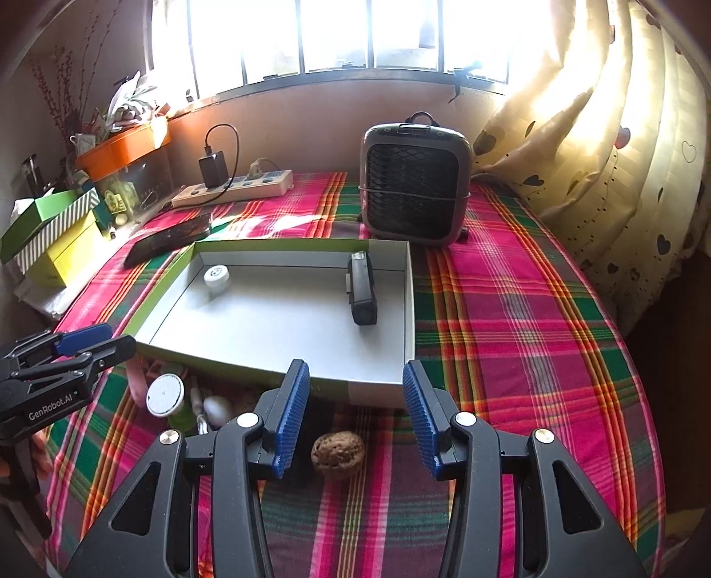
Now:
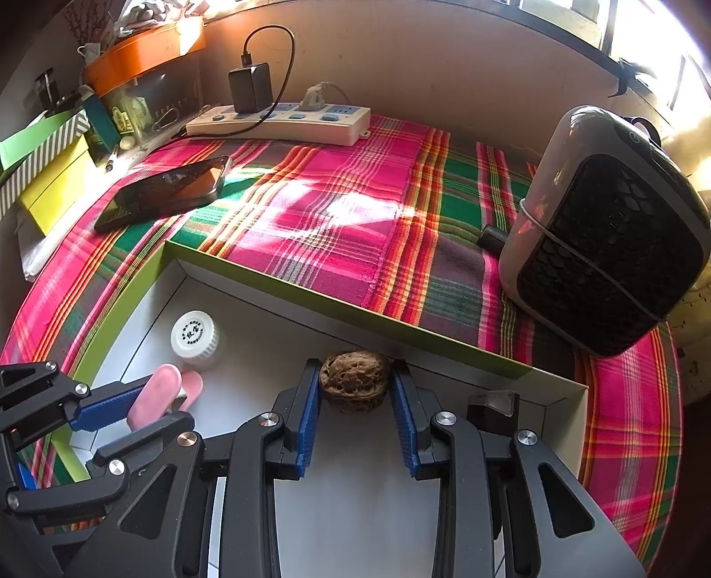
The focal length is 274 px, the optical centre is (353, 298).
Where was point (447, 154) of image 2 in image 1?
[343, 185]
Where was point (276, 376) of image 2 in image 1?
[258, 284]
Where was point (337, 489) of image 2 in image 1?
[293, 317]
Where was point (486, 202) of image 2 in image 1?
hidden
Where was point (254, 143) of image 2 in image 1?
[223, 205]
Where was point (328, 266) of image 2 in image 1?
hidden
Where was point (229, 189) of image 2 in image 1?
[216, 229]
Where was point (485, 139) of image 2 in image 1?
hidden
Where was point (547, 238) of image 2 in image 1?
[369, 192]
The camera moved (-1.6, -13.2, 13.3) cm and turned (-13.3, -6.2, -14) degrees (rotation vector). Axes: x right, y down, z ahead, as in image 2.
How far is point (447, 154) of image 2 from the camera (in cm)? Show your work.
In image 1: (343, 185)
Lens distortion: too large to triangulate
Depth by eye ≈ 26.3 cm
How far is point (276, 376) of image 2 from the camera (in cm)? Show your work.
In image 1: (258, 284)
Lens distortion: small
Corrected for the turn = (258, 284) rotated by (13.3, 6.2, 14) degrees = (300, 200)
Disparity in y = 200 - 376 = -176 px
Pixels from centre = 200 - 298 = -98 px
Depth = (focal length * move down - pixels from centre * move ahead) / disparity = (274 * (-13.2) - (-98) * 13.3) / (-176) = (-3616.8 - (-1303.4)) / (-176) = -2313.4 / (-176) = 13.1 cm
